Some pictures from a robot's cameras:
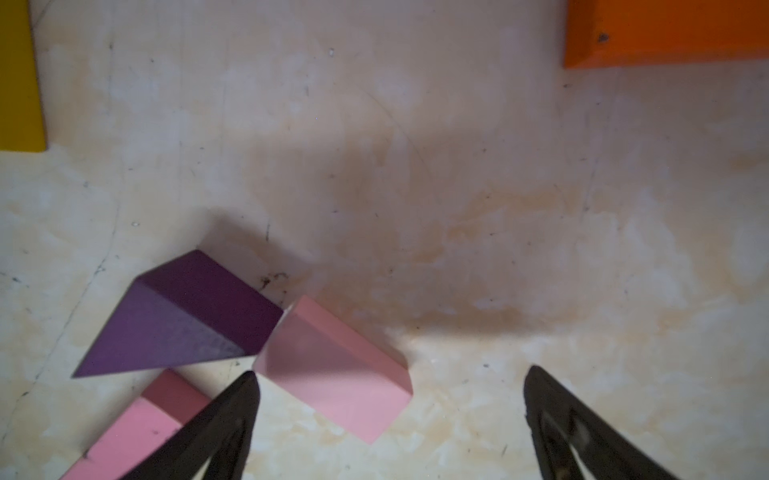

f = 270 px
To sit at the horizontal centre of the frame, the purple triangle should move right.
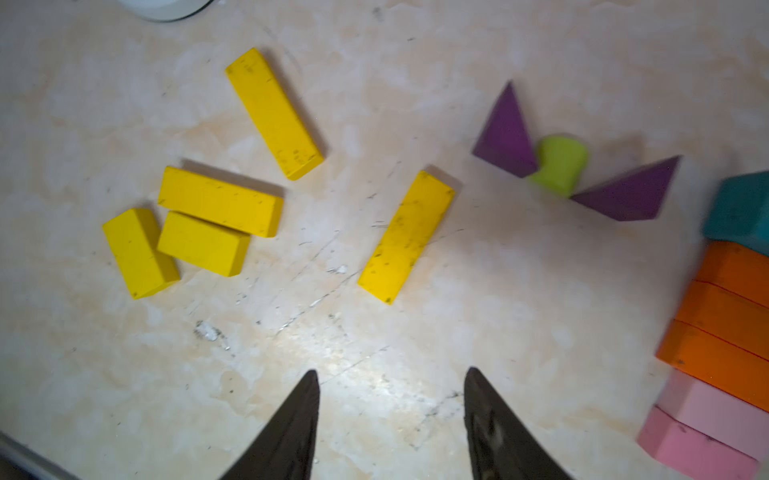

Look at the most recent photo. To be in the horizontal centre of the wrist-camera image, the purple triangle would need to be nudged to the left.
